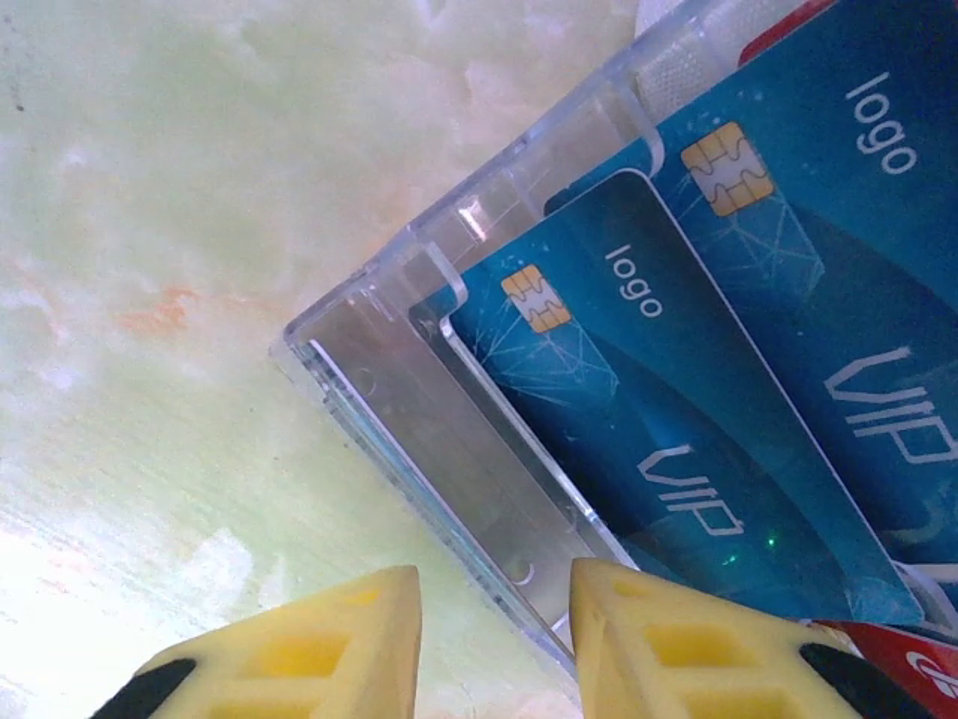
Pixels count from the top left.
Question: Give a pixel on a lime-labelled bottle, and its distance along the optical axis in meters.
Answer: I don't see any lime-labelled bottle in this image.

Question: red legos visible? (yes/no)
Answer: No

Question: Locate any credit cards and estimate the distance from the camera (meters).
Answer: column 674, row 435, 0.10 m

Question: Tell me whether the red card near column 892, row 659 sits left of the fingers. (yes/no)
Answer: No

